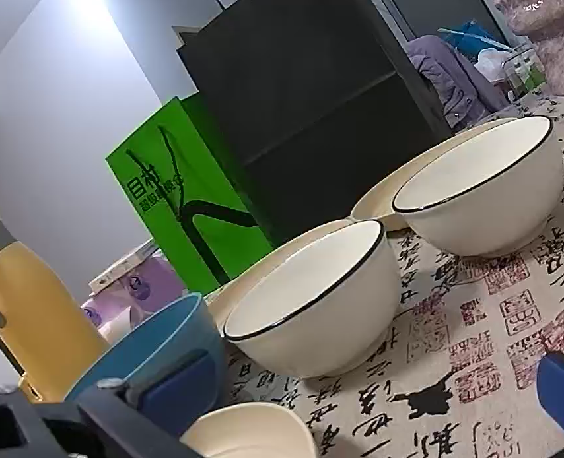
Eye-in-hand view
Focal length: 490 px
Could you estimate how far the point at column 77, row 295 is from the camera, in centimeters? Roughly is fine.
approximately 373 centimeters
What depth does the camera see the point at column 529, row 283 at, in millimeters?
approximately 244 millimeters
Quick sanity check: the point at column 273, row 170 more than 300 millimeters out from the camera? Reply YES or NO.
YES
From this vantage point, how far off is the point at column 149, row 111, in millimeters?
approximately 3072 millimeters
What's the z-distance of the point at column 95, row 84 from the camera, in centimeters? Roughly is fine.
approximately 310 centimeters
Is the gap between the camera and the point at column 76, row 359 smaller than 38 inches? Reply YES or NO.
YES
